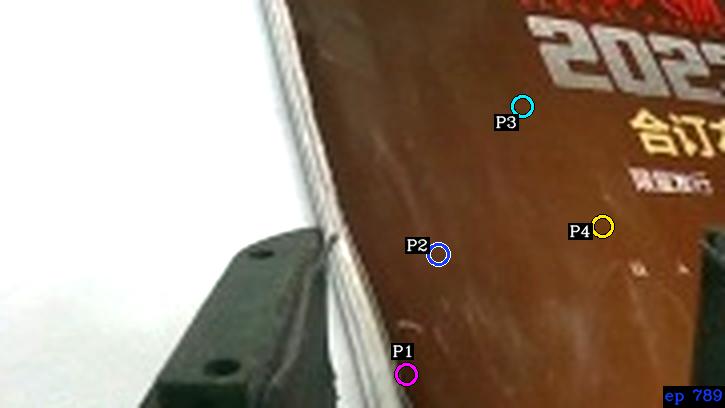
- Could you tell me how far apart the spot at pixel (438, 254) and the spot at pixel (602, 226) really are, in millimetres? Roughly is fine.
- I get 44mm.
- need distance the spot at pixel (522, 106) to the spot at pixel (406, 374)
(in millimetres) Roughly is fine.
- My estimate is 79mm.
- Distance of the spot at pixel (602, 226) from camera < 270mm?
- yes
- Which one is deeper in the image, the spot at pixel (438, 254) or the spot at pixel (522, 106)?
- The spot at pixel (522, 106) is farther.
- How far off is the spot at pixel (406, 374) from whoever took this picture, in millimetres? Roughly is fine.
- 141mm.
